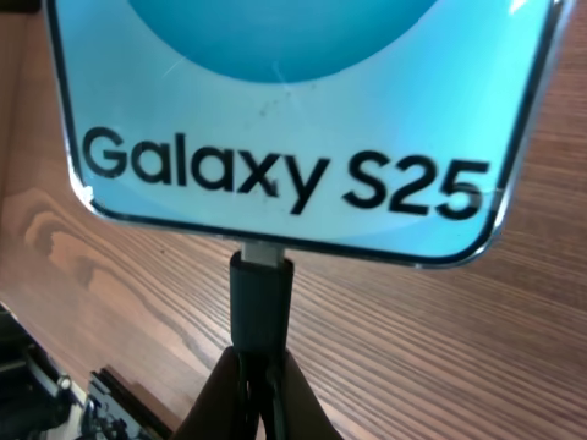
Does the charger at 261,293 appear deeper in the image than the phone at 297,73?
Yes
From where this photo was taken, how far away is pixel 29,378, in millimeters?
2071
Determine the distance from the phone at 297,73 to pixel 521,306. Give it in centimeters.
25.5
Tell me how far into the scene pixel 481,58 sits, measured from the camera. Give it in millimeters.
51
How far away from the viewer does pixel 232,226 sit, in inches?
2.5
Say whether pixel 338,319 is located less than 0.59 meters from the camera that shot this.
Yes
